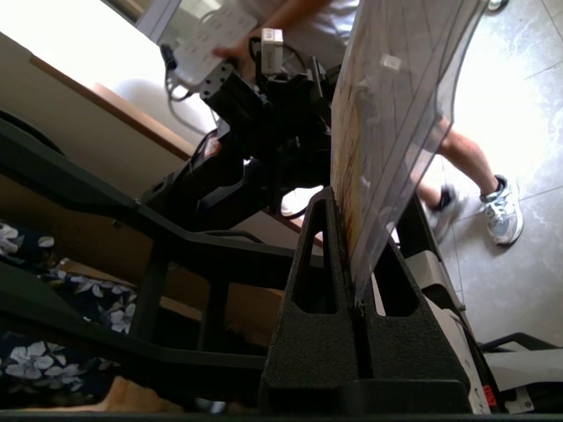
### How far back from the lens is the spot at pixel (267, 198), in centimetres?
55.0

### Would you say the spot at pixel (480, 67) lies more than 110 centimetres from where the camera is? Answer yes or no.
Yes.

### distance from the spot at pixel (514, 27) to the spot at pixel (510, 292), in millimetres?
1295

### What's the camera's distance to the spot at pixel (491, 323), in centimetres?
119.7

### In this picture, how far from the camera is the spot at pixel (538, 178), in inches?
51.0

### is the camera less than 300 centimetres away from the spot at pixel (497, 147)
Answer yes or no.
Yes.

